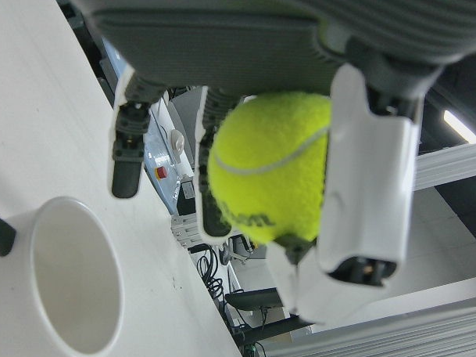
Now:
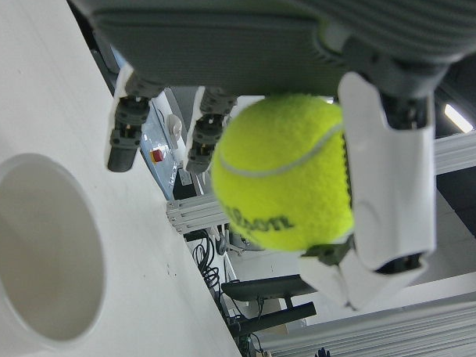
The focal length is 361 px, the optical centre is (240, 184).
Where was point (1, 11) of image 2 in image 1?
[21, 55]
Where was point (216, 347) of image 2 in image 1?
[222, 356]
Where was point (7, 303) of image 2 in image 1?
[48, 324]
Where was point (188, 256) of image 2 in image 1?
[193, 268]
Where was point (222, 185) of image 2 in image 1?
moved
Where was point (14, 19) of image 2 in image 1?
[32, 61]
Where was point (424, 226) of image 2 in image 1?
moved
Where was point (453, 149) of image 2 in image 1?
[445, 162]
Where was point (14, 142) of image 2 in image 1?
[35, 174]
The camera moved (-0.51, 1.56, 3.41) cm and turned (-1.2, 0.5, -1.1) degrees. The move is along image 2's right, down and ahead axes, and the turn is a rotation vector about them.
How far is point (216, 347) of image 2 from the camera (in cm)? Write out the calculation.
In image 1: (222, 356)
Lens distortion: small
With the camera's turn undone = (222, 356) rotated by (1.2, -0.5, 1.1) degrees = (216, 346)
Shift in y = 346 - 347 = -1 px, too small to triangulate
Estimated depth: about 85.5 cm
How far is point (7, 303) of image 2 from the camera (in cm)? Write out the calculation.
In image 1: (48, 324)
Lens distortion: small
With the camera's turn undone = (48, 324) rotated by (1.2, -0.5, 1.1) degrees = (43, 312)
Shift in x = 43 - 7 = 36 px
Pixels from centre = 43 - 240 = -197 px
Depth = (focal length * move right - pixels from centre * move ahead) / shift = (361 * (-0.51) - (-197) * 3.41) / 36 = (-184.11 - (-671.77)) / 36 = 487.66 / 36 = 13.5 cm
